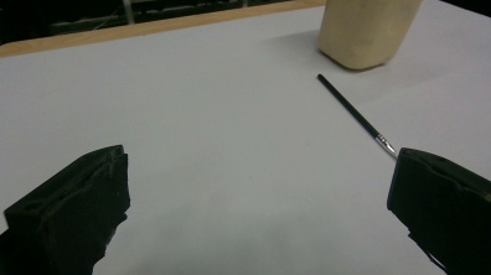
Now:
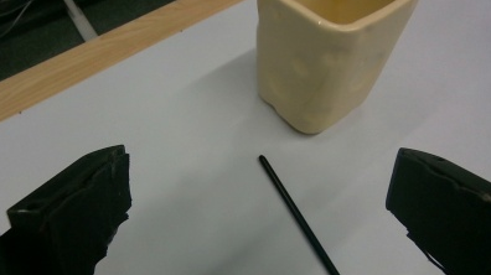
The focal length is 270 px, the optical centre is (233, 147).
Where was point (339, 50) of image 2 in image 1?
out of view
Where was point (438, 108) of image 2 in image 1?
[445, 73]
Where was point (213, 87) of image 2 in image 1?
[283, 44]
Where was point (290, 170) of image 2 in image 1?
[340, 86]
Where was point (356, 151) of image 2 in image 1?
[386, 84]
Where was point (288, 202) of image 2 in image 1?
[339, 97]
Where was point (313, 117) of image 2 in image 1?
[359, 50]
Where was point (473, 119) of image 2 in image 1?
[471, 81]
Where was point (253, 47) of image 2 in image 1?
[311, 31]
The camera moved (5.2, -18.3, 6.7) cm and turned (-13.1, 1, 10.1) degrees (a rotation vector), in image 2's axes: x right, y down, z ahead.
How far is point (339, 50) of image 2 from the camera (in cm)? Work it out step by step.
In image 1: out of view, so can't triangulate
Depth ≈ 15.6 cm
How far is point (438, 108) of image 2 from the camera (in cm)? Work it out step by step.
In image 1: (445, 73)
Lens distortion: small
Corrected for the turn = (445, 73) rotated by (13.1, -1, -10.1) degrees = (437, -38)
Parallax in y = -38 − 108 = -146 px
Pixels from centre = -38 − 147 = -185 px
Depth = (focal length × move down − pixels from centre × move ahead) ÷ parallax = (270 × (-18.3) − (-185) × 6.7) ÷ (-146) = (-4941 − (-1239.5)) ÷ (-146) = -3701.5 ÷ (-146) = 25.4 cm
